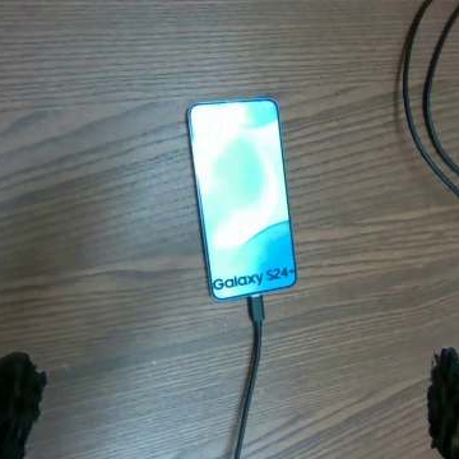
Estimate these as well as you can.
Straight-line range from the fingertips to the phone at column 236, row 140: 25.9 cm.
